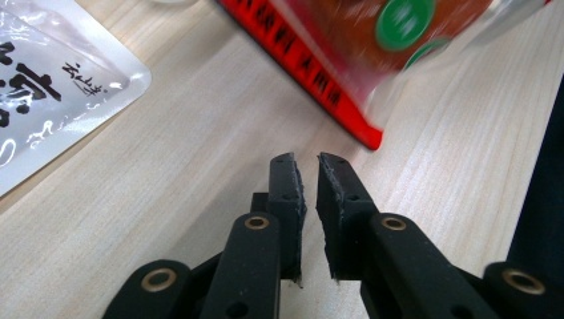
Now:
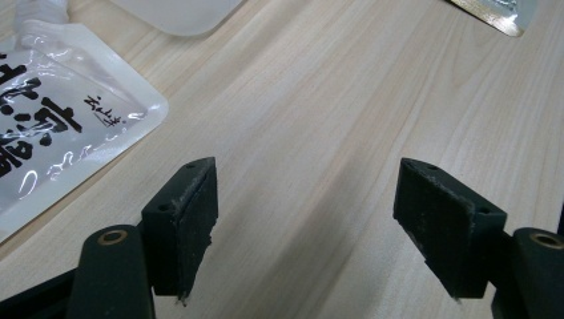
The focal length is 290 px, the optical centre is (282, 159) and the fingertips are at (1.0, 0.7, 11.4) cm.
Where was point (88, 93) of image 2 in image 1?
[66, 60]
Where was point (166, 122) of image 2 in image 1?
[149, 92]
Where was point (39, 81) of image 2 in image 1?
[12, 46]
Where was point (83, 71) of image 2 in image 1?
[59, 36]
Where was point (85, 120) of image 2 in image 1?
[64, 88]
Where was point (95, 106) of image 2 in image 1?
[74, 74]
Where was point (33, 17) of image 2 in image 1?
out of view
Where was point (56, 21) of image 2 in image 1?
out of view
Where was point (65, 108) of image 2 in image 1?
[42, 75]
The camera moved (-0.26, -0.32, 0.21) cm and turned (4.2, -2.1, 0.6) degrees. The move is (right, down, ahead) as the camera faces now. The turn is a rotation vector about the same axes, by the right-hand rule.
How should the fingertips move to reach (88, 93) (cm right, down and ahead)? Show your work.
In image 1: (66, 60)
Lens distortion: small
With the camera's turn undone = (66, 60) rotated by (-4.2, 2.1, -0.6) degrees = (86, 87)
Disparity in y = 87 - 93 = -6 px, too small to triangulate
Depth by eye ≈ 13.0 cm
Right of the camera = (x - centre x) × depth / focal length = (88 - 282) × 13.0 / 290 = -8.7 cm
Down from the camera = (y - centre y) × depth / focal length = (93 - 159) × 13.0 / 290 = -3.0 cm
Offset = (right, down, depth) - fingertips = (-8.7, -3.0, 13.0) - (1.0, 0.7, 11.4) = (-9.7, -3.7, 1.6) cm
Would closing now pinch that exact spot? no
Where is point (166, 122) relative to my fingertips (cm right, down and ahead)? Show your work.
In image 1: (149, 92)
Lens distortion: small
With the camera's turn undone = (149, 92) rotated by (-4.2, 2.1, -0.6) degrees = (163, 116)
Disparity in y = 116 - 122 = -6 px, too small to triangulate
Depth by eye ≈ 13.8 cm
Right of the camera = (x - centre x) × depth / focal length = (166 - 282) × 13.8 / 290 = -5.5 cm
Down from the camera = (y - centre y) × depth / focal length = (122 - 159) × 13.8 / 290 = -1.8 cm
Offset = (right, down, depth) - fingertips = (-5.5, -1.8, 13.8) - (1.0, 0.7, 11.4) = (-6.5, -2.5, 2.4) cm
Would closing now pinch that exact spot? no
